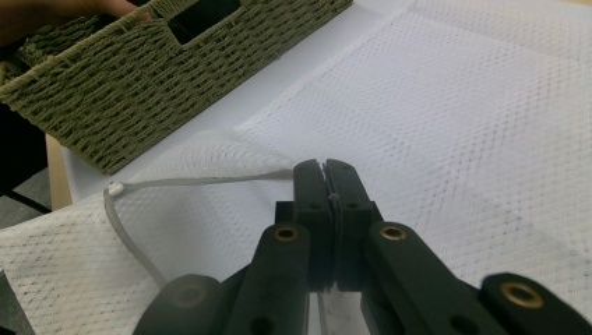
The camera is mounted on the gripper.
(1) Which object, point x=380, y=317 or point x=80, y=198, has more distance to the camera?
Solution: point x=80, y=198
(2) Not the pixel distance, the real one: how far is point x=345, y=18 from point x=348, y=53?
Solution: 2.9 inches
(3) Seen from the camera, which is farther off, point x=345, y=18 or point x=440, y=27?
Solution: point x=345, y=18
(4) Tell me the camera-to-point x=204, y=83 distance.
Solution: 13.4 inches
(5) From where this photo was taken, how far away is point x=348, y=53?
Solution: 13.3 inches
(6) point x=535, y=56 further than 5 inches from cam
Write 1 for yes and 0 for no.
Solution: 1
